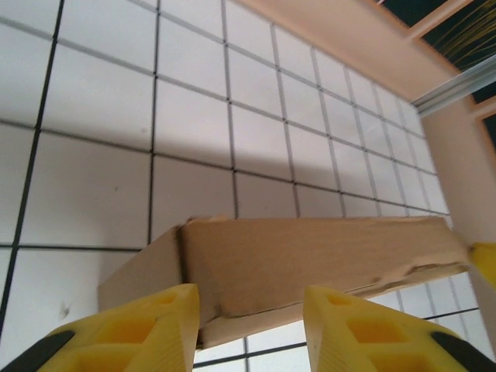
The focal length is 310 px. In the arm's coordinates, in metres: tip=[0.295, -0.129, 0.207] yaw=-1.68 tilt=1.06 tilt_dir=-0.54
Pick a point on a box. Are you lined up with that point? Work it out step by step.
Box: at (252, 267)
Where the gripper would land if lowered straight down: (204, 305)
Gap right in the picture ≈ 0.023 m
Gap up in the picture ≈ 0.017 m
Picture right, in the arm's axes = (cos(yaw), sin(yaw)) = (cos(-1.68), sin(-1.68)) = (-0.109, -0.994)
Picture up, in the arm's axes = (-sin(yaw), cos(yaw)) = (0.994, -0.109)
Move = gap right × picture right + gap up × picture up = 0.023 × (-0.109, -0.994) + 0.017 × (0.994, -0.109) = (0.014, -0.025) m
Target = tip + move = (0.295, -0.129) + (0.014, -0.025) = (0.309, -0.154) m
Distance to move = √(0.014² + (-0.025)²) = 0.029 m
Lined up (within 0.02 m)? 0.029 ≥ 0.02, so no
